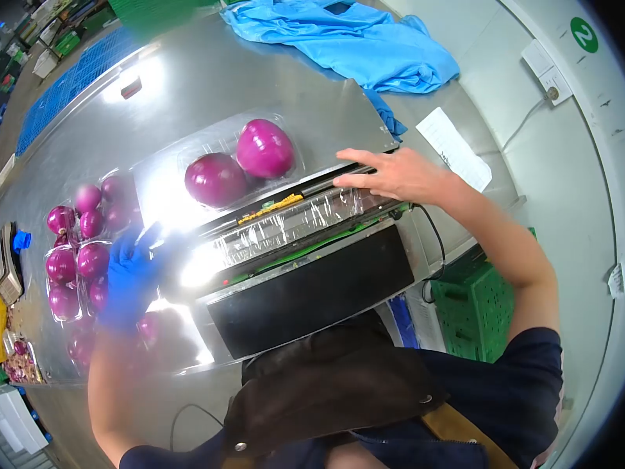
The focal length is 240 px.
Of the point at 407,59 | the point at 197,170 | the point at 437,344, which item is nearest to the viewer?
the point at 197,170

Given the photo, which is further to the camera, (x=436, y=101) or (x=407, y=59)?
(x=436, y=101)

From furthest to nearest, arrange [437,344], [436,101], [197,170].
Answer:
[437,344]
[436,101]
[197,170]

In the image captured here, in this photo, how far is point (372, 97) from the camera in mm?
530

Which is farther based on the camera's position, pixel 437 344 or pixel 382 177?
pixel 437 344

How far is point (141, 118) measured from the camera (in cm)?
54.3

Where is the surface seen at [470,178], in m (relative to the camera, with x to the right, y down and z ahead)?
(0.475, -0.161, 0.592)

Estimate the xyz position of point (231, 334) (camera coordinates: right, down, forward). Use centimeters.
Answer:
(-14.9, 18.9, 40.7)

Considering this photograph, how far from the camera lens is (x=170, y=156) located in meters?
0.366

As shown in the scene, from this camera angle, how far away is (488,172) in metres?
0.588

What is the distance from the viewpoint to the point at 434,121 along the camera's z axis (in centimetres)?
59.7

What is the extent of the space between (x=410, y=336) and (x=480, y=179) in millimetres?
836

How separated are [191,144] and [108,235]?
1.119 feet

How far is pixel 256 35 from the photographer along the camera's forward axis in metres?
0.554

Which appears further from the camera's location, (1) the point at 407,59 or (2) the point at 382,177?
(1) the point at 407,59

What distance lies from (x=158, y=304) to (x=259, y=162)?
43.2cm

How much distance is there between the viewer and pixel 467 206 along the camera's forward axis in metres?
0.290

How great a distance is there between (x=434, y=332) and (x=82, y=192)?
127.2cm

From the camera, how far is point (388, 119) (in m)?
0.520

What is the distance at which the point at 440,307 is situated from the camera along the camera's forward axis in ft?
2.504

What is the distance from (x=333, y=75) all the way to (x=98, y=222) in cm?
77.1

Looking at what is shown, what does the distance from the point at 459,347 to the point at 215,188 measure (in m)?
0.899

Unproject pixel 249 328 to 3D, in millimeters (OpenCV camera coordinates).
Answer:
(-113, 176, 413)
